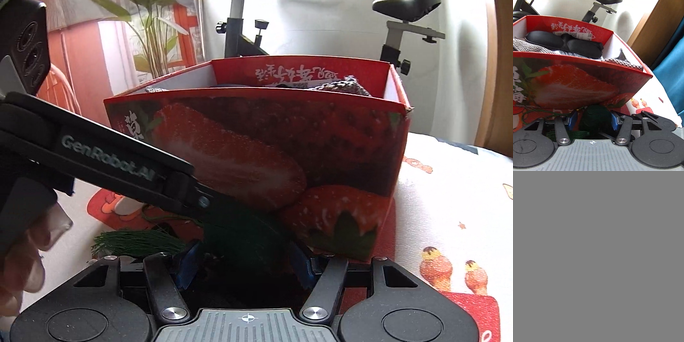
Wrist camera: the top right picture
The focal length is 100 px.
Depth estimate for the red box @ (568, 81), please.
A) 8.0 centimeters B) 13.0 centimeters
B
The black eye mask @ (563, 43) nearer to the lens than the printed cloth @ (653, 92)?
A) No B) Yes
B
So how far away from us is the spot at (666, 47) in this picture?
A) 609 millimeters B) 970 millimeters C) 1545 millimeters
A
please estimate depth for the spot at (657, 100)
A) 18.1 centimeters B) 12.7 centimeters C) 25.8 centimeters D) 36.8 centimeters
D
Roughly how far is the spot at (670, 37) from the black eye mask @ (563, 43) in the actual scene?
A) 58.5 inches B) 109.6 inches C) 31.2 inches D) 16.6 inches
C
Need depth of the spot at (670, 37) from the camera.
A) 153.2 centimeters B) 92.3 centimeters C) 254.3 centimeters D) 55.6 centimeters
D
